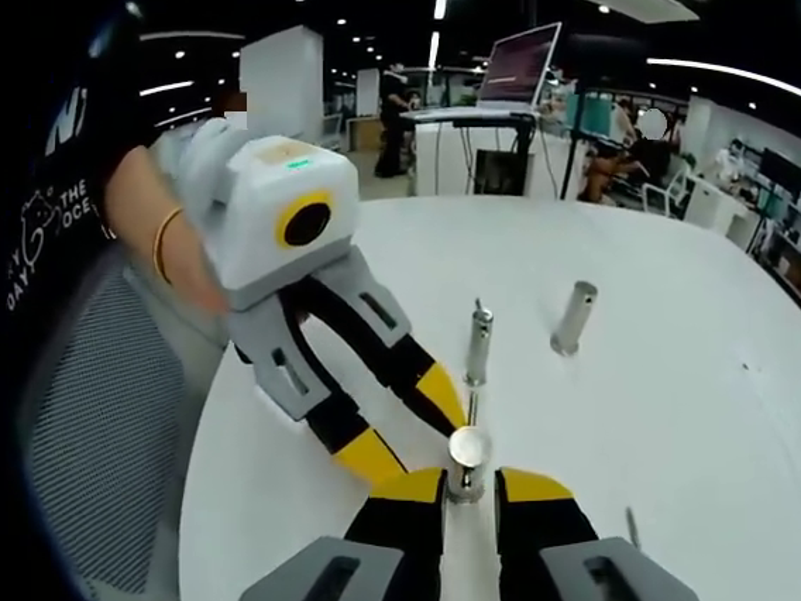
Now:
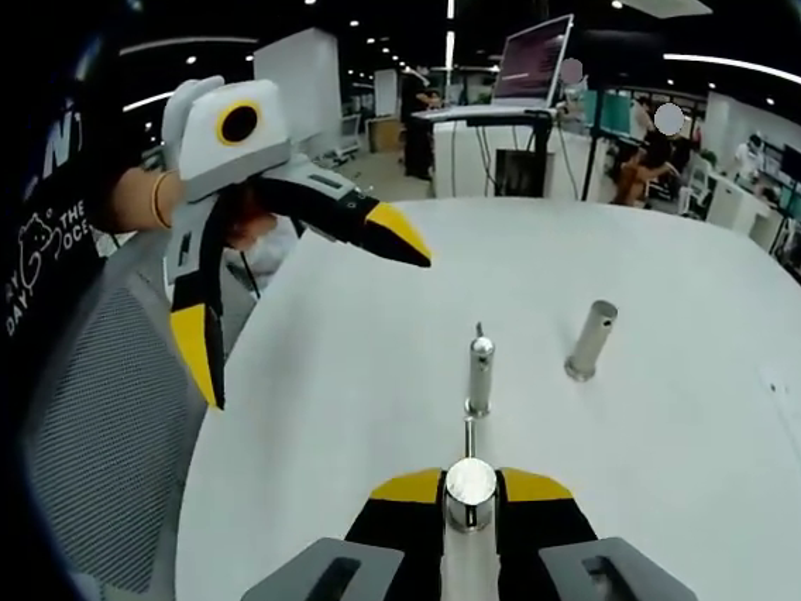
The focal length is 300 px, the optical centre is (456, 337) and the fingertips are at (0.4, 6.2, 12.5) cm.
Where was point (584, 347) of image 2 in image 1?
[568, 324]
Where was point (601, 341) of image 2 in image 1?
[583, 318]
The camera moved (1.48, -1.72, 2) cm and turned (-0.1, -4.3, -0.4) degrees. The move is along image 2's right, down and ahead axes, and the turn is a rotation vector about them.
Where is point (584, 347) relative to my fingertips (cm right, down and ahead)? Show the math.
Match in image 1: (568, 324)
Lens distortion: too large to triangulate
Estimated depth: about 20.3 cm
Right of the camera: about 9.3 cm
Down from the camera: about 0.7 cm
Offset = (right, down, depth) - fingertips = (9.3, 0.7, 20.3) - (0.4, 6.2, 12.5) = (8.9, -5.5, 7.8) cm
If I closed now, would that point be between the fingertips? no
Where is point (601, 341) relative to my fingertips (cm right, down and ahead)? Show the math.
Match in image 1: (583, 318)
Lens distortion: too large to triangulate
Estimated depth: about 19.2 cm
Right of the camera: about 10.1 cm
Down from the camera: about 0.2 cm
Offset = (right, down, depth) - fingertips = (10.1, 0.2, 19.2) - (0.4, 6.2, 12.5) = (9.7, -6.0, 6.7) cm
If I closed now, would that point be between the fingertips? no
